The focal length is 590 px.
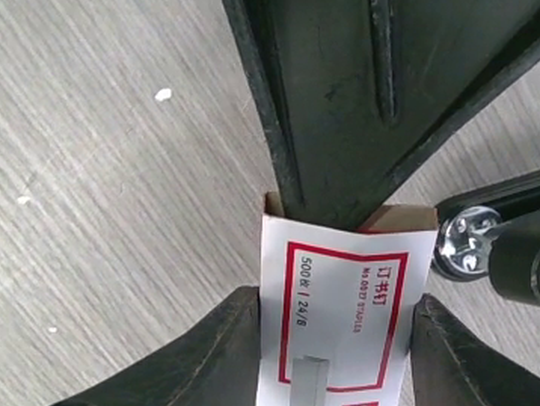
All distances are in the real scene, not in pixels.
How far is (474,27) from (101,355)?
0.627ft

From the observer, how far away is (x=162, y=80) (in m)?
0.22

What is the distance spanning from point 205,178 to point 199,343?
128mm

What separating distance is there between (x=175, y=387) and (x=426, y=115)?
63mm

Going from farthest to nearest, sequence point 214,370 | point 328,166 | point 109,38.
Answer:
point 109,38 > point 328,166 > point 214,370

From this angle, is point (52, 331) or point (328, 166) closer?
point (328, 166)

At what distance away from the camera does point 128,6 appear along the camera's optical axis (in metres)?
0.22

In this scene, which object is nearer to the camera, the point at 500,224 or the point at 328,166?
the point at 328,166

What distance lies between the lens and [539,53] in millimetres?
92

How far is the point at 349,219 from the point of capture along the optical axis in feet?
0.41

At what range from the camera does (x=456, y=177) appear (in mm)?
242

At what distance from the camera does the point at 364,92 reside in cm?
10.5

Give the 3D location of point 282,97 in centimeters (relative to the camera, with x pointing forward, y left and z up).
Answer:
(10.8, -0.3, 1.9)

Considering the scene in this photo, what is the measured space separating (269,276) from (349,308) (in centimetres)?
1.9

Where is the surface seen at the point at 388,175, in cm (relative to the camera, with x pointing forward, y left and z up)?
(11.6, -2.3, 0.5)

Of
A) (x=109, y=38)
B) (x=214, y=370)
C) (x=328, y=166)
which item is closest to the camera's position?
(x=214, y=370)

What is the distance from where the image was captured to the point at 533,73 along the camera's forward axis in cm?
24.0

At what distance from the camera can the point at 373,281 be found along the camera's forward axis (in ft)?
0.42

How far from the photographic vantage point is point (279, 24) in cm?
10.0

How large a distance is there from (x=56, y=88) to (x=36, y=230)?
0.05m

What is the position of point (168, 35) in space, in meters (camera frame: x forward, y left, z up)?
(0.220, 0.036, 0.060)

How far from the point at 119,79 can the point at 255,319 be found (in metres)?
0.12

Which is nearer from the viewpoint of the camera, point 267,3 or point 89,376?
point 267,3
